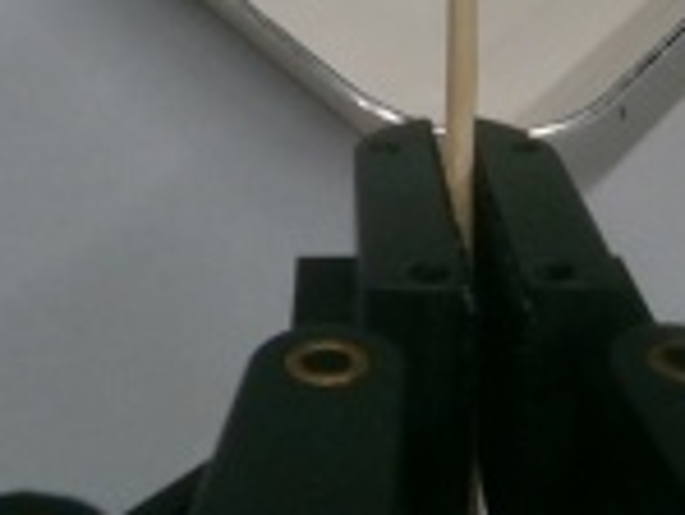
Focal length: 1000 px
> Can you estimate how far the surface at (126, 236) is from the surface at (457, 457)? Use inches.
3.4
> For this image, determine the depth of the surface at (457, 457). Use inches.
3.2
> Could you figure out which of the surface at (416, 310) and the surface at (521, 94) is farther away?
surface at (521, 94)
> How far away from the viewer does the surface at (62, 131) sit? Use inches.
6.3
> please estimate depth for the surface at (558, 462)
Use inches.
3.1
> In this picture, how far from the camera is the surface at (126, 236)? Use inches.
6.0
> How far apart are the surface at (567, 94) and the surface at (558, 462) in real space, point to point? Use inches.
4.2
